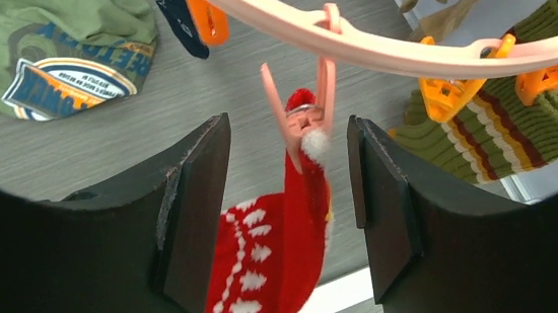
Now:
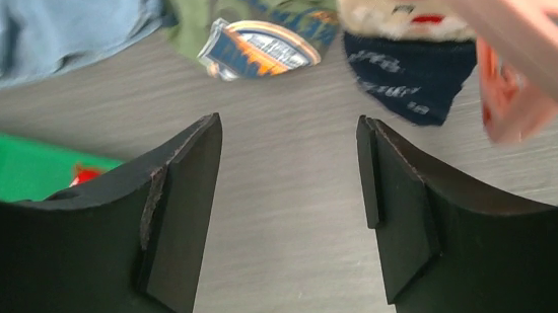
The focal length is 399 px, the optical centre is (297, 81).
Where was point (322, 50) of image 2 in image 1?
[138, 81]
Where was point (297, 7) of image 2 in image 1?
[106, 40]
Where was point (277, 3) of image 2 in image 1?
[84, 36]
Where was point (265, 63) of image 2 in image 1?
[78, 97]
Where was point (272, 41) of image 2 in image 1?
[83, 75]
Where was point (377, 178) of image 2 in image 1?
on the gripper
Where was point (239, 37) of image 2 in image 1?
[48, 74]
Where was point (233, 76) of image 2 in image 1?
[44, 118]
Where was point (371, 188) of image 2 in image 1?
on the gripper
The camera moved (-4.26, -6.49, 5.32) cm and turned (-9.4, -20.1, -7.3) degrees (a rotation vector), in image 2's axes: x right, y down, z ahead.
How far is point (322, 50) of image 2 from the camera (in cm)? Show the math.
In image 1: (138, 81)
Lens distortion: small
Without the rotation = (138, 81) rotated by (9.4, 20.1, 7.3) degrees = (290, 6)
Shift in y = 6 − 50 = -44 px
Pixels from centre = 6 − 81 = -75 px
Depth = (focal length × move down − pixels from centre × move ahead) / shift = (399 × (-6.49) − (-75) × 5.32) / (-44) = (-2589.51 − (-399)) / (-44) = -2190.51 / (-44) = 49.8 cm
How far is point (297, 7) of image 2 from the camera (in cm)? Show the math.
In image 1: (106, 40)
Lens distortion: small
Without the rotation = (106, 40) rotated by (9.4, 20.1, 7.3) degrees = (265, -35)
Shift in y = -35 − 7 = -42 px
Pixels from centre = -35 − 81 = -116 px
Depth = (focal length × move down − pixels from centre × move ahead) / shift = (399 × (-6.49) − (-116) × 5.32) / (-42) = (-2589.51 − (-617.12)) / (-42) = -1972.39 / (-42) = 47.0 cm
